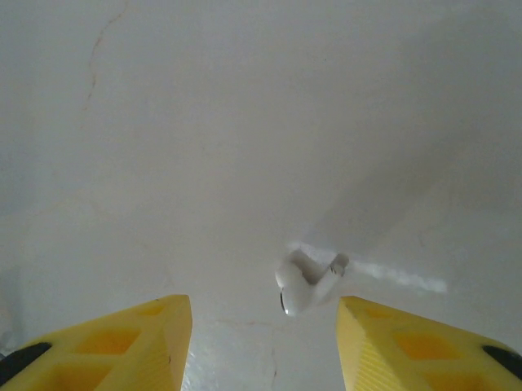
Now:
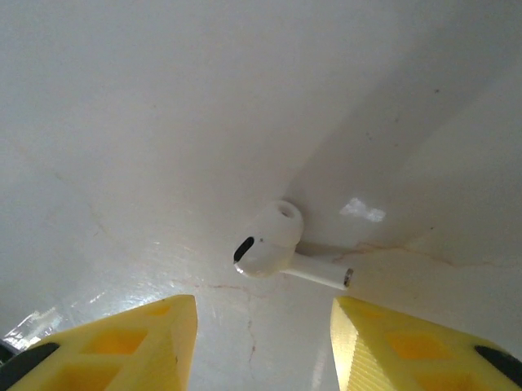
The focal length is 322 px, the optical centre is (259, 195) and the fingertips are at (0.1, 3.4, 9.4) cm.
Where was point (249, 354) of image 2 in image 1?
[272, 378]
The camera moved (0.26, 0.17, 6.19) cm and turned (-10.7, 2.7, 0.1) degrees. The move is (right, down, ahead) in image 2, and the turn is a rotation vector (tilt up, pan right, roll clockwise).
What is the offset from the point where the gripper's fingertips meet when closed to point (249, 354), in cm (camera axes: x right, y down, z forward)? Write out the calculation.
In image 1: (272, 378)
Lens distortion: small
Corrected for the turn = (272, 378) rotated by (10.7, -2.7, -0.1) degrees = (257, 305)
Shift in y = 305 - 354 = -49 px
Pixels from centre = 305 - 195 = 110 px
Depth = (focal length * move down - pixels from centre * move ahead) / shift = (322 * 0.17 - 110 * 6.19) / (-49) = (54.74 - 680.9) / (-49) = -626.16 / (-49) = 12.8 cm
Right of the camera = (x - centre x) * depth / focal length = (249 - 259) * 12.8 / 322 = -0.4 cm
Down from the camera = (y - centre y) * depth / focal length = (354 - 195) * 12.8 / 322 = 6.3 cm
Offset = (right, down, depth) - fingertips = (-0.4, 6.3, 12.8) - (0.1, 3.4, 9.4) = (-0.5, 2.9, 3.4) cm
If I closed now, would that point be between the fingertips? no
